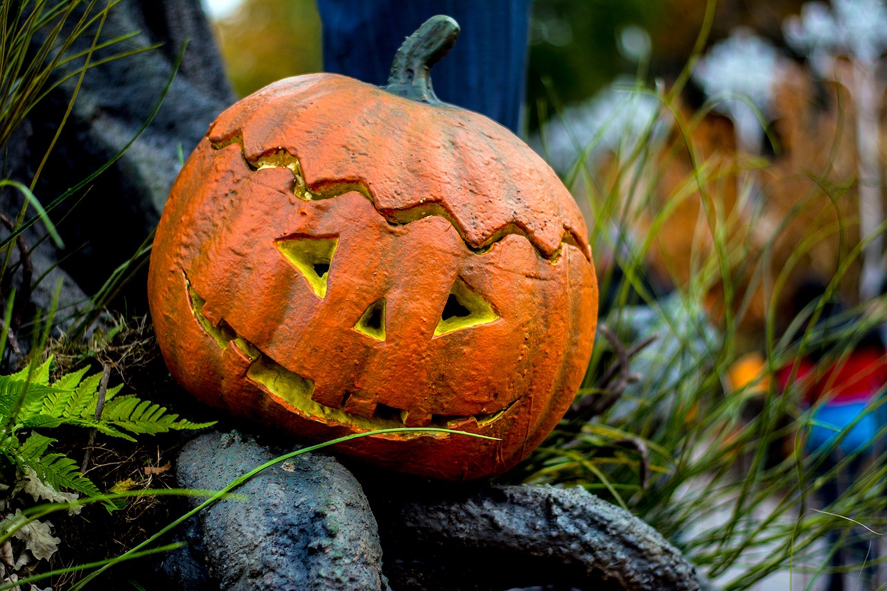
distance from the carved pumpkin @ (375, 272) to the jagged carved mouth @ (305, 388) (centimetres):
8.4
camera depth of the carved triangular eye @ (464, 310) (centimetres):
58.1
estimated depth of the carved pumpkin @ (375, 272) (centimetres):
54.0
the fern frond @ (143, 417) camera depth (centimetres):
53.8
